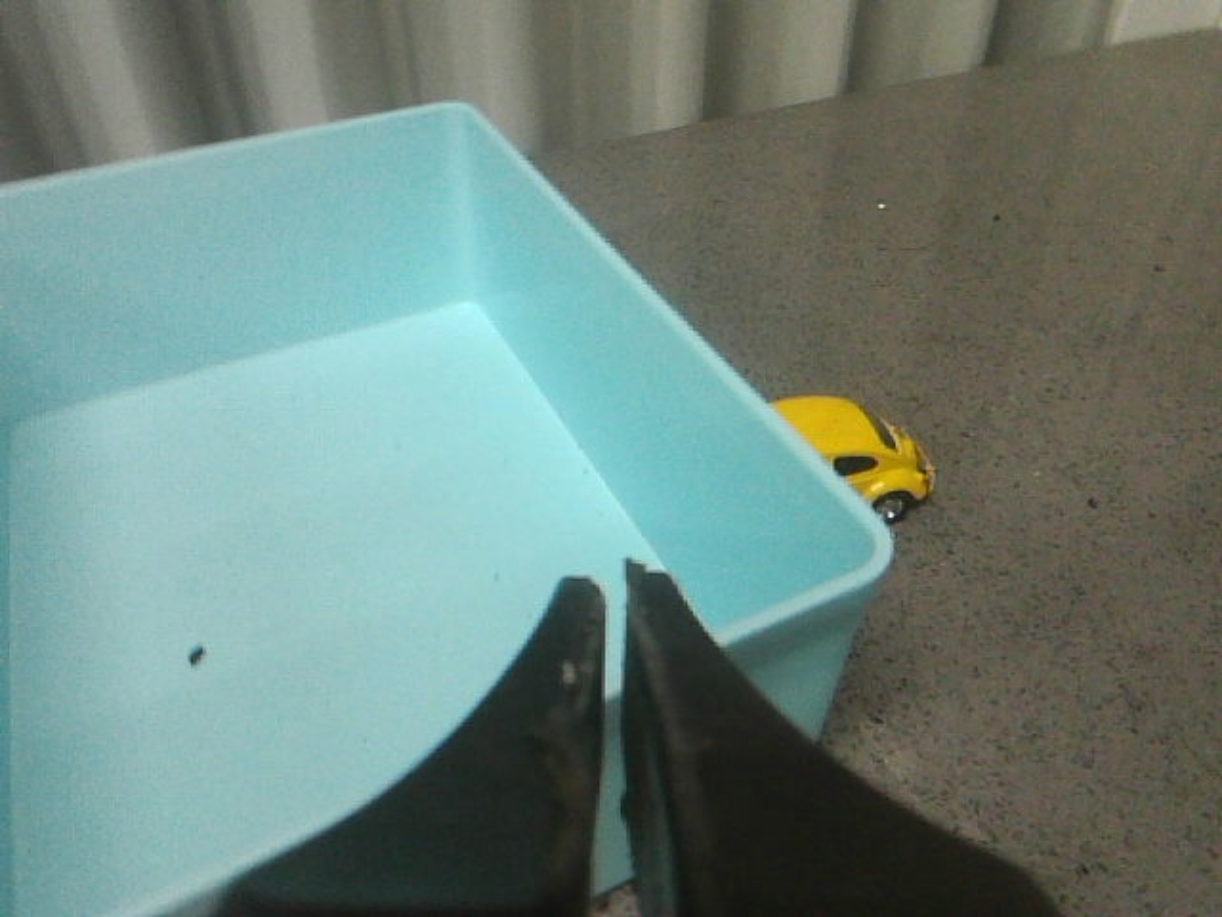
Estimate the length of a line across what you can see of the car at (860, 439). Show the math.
Real size ≈ 5.7 cm
Opposite edges: (817, 396), (922, 502)
Size in pixels = √((922 − 817)² + (502 − 396)²) = 149 px
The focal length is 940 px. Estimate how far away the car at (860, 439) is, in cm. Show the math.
Distance from the camera = focal length × real size ÷ size in pixels = 940 × 5.7 ÷ 149 = 36.0 cm
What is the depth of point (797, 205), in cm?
57.6
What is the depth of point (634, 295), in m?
0.305
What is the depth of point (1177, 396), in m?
0.427
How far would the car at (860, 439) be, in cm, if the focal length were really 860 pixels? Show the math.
Distance from the camera = focal length × real size ÷ size in pixels = 860 × 5.7 ÷ 149 = 32.9 cm
